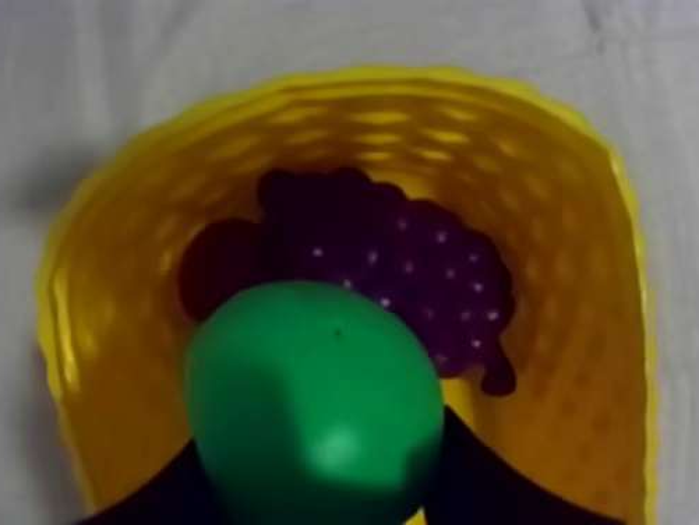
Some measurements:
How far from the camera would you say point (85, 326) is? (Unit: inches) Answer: Somewhere near 6.8 inches.
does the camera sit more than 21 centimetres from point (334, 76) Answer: No.
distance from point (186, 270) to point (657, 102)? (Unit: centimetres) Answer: That's roughly 25.9 centimetres.
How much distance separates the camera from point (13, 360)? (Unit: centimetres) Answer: 28.3 centimetres from the camera.
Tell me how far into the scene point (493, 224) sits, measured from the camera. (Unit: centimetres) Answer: Somewhere near 22.2 centimetres.
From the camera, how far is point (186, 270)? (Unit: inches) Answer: I'd say 9.0 inches.
